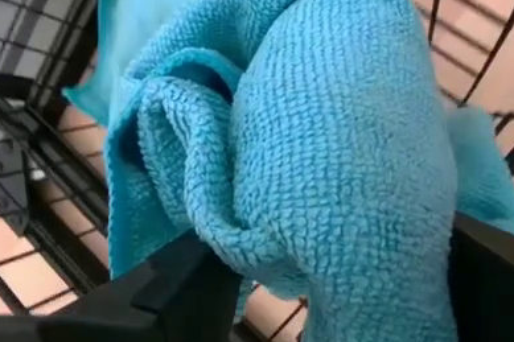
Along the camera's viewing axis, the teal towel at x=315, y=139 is 0.076 metres out.
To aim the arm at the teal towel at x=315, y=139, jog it 0.006 metres left and 0.032 metres up.
